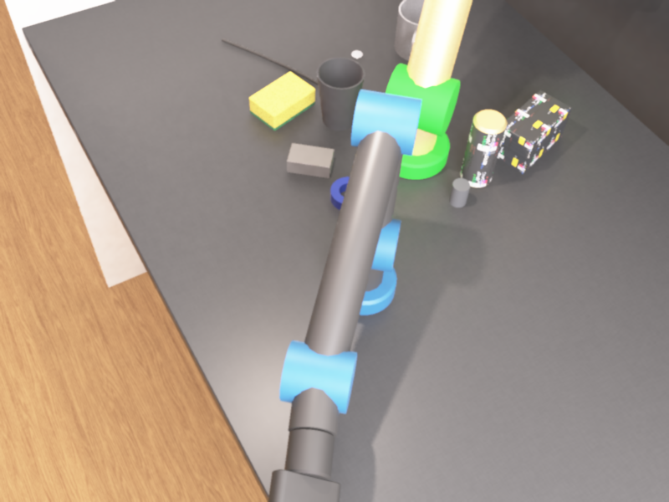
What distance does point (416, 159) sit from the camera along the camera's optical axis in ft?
4.25

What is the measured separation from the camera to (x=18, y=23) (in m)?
1.51

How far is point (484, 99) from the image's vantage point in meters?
1.44

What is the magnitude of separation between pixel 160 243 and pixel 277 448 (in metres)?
0.39

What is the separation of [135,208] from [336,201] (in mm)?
327

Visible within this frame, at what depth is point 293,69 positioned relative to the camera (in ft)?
4.80

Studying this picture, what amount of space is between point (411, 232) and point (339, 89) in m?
0.27

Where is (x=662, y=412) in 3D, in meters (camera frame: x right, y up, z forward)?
(0.454, -0.224, 1.071)

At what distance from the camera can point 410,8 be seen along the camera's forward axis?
149.5cm

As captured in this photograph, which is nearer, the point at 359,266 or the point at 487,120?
the point at 359,266

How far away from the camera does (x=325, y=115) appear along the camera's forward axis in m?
1.36

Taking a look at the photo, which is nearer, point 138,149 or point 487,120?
point 487,120

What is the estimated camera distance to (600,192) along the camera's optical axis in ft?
4.30

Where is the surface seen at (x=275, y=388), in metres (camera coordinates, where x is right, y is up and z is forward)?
(-0.082, -0.191, 1.074)

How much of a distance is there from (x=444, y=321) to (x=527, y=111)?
41.6 centimetres

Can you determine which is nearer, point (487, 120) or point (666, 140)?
point (487, 120)

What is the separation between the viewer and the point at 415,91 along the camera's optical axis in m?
1.20

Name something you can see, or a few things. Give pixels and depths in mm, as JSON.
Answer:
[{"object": "cylinder", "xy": [459, 192], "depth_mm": 1251}, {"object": "box", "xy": [310, 161], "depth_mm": 1294}]
